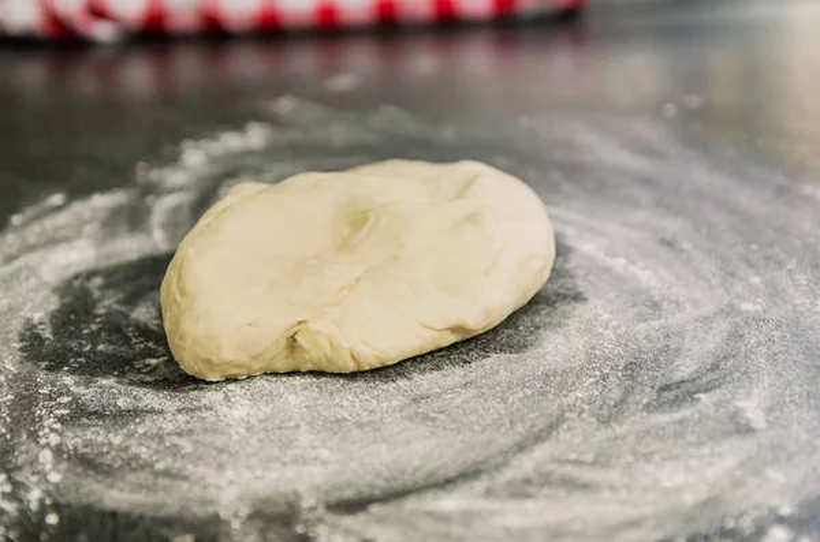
The length of the kneaded dough @ (353, 269) is what in inches? Roughly is fine. Spell it out.
Answer:
eight inches
